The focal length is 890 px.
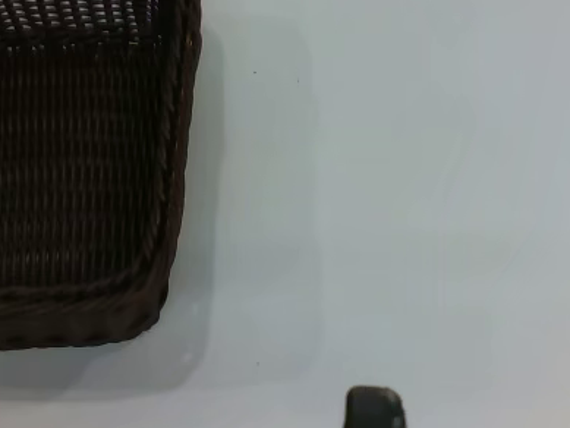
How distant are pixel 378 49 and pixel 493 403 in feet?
0.956

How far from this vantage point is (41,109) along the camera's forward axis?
0.656 meters

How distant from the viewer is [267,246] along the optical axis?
23.28 inches

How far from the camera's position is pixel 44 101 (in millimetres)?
660

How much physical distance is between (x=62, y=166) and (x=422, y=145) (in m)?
0.255

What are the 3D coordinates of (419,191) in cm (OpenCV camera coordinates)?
(9.3, -1.6, 61.5)

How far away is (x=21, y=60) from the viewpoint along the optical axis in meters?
0.684

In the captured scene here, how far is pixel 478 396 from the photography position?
0.533 meters

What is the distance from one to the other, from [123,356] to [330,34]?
0.303m

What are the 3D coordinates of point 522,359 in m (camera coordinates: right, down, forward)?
(0.145, 0.089, 0.546)

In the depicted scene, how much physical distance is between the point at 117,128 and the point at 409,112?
0.698 feet

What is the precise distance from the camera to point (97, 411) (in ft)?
1.739

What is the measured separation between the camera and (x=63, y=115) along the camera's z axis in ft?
2.141

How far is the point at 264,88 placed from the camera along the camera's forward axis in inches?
26.23

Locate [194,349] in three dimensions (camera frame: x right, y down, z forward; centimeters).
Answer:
(-5.6, 8.4, 55.1)

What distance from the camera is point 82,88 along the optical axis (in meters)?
0.668

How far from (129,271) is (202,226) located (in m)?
0.144

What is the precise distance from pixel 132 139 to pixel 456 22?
0.271 m
